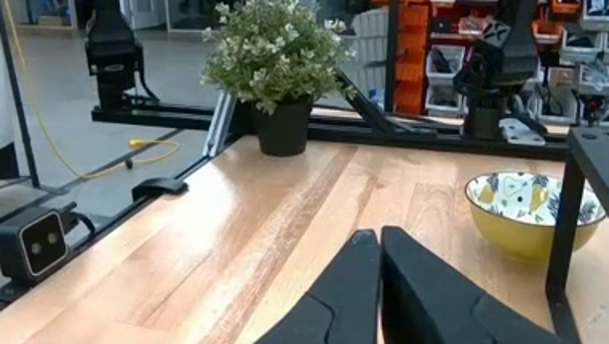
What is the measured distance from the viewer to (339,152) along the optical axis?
75.3 centimetres

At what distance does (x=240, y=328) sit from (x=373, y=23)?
319.5 centimetres

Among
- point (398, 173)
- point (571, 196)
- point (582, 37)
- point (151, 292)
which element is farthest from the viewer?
point (582, 37)

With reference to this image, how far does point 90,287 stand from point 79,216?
0.11 meters

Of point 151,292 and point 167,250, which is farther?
point 167,250

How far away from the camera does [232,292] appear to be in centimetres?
42.8

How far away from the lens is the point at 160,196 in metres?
0.61

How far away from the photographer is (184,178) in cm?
65.7

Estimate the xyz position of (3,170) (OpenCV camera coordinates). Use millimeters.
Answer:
(-1544, -9, 2705)

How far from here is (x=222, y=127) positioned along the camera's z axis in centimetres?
76.4

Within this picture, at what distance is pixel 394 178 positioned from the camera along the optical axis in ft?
2.16

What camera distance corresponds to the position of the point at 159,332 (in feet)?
1.25

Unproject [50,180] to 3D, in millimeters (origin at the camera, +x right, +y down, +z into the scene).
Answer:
(-1393, 43, 2883)

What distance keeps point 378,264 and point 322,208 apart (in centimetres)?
48.9

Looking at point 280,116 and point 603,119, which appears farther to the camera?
point 603,119

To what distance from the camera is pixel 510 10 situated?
0.66 metres

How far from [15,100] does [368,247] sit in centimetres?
287.5

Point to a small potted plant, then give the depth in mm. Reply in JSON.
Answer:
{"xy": [274, 52], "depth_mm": 602}
